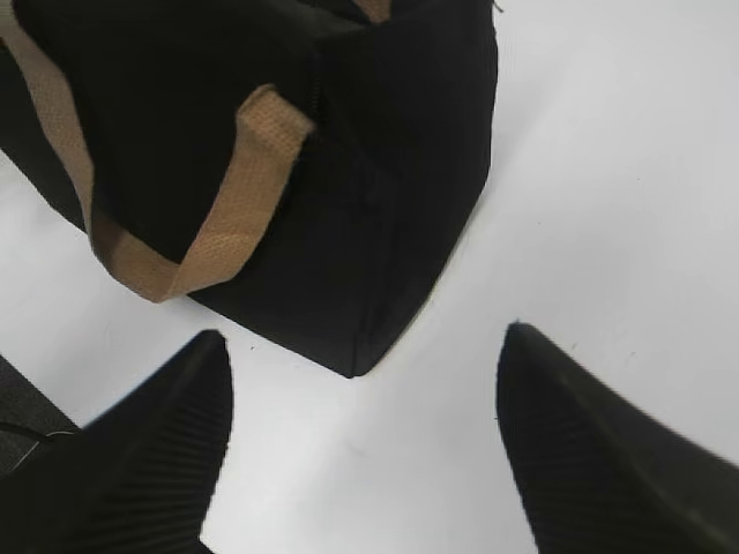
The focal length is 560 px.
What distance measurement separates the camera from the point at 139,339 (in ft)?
1.175

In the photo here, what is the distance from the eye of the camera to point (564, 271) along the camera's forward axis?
368mm

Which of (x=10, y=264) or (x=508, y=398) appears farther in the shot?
(x=10, y=264)

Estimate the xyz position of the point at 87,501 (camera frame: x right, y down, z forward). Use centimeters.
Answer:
(-3.2, 2.8, 6.4)

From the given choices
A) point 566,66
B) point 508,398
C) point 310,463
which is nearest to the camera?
point 508,398

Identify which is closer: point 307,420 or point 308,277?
point 308,277

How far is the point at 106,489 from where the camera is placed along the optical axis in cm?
6.7

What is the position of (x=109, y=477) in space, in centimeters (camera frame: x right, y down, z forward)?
(-3.2, 2.7, 7.0)

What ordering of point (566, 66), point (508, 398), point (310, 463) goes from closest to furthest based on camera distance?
point (508, 398), point (310, 463), point (566, 66)

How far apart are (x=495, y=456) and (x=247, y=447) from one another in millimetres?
146

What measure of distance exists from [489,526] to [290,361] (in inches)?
5.83

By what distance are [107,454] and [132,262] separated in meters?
0.244

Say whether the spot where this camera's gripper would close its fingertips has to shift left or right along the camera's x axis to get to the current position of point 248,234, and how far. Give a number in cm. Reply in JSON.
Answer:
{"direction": "left", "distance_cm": 4.9}

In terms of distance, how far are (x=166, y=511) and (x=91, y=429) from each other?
0.055 feet

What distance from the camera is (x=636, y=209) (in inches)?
15.02

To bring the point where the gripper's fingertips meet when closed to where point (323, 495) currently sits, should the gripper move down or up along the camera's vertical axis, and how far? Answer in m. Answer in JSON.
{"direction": "down", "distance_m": 0.112}

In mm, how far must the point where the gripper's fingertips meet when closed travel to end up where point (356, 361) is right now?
194

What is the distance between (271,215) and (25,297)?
0.241 meters

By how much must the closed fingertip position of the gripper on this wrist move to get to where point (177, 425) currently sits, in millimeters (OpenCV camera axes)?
(-29, 1, -32)

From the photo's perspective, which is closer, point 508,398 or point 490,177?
point 508,398

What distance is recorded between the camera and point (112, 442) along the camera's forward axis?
0.078 m

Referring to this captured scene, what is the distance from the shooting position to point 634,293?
1.187ft

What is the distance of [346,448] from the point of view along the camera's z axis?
0.335 meters

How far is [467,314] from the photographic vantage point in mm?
360

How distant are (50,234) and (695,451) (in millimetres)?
403

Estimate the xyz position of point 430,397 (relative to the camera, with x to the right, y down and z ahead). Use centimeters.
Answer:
(3.5, 8.6, 34.3)

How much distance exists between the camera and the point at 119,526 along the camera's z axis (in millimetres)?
68
